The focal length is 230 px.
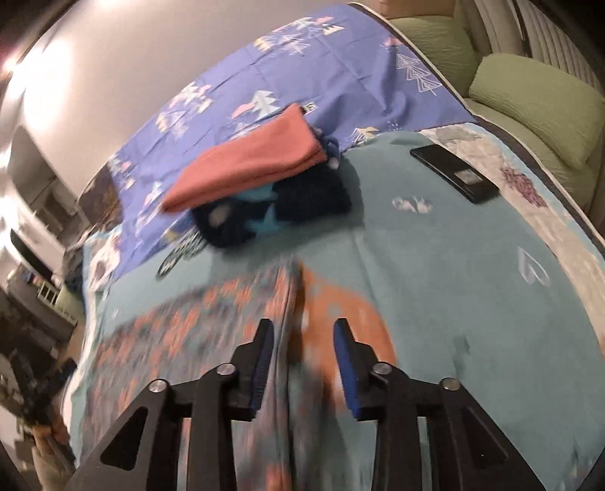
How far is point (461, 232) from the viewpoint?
0.615 feet

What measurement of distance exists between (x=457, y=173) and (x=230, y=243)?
317 millimetres

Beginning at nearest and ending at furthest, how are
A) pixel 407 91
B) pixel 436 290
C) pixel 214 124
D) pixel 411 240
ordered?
pixel 436 290 < pixel 411 240 < pixel 407 91 < pixel 214 124

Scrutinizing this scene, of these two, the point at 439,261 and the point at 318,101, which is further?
the point at 318,101

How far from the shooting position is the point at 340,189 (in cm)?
23.6

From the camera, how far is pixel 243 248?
26.2 cm

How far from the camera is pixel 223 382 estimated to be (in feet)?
0.23

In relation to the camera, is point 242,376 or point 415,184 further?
point 415,184

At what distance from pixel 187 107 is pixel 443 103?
0.97 metres

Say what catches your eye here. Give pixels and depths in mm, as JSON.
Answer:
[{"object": "black phone", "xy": [454, 174], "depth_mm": 250}, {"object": "folded salmon-pink cloth", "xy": [250, 170], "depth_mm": 206}]

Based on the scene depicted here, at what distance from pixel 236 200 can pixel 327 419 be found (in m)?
0.22

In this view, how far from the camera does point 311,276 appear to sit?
194mm

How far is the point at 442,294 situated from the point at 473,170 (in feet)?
0.76

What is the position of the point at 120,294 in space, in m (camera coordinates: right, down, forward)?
(-0.410, 0.063, 0.403)

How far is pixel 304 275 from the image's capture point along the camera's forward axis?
0.647ft

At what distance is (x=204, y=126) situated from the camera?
702 millimetres

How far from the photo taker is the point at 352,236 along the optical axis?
211 millimetres

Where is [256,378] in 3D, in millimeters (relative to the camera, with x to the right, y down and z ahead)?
(-17, 41, 77)
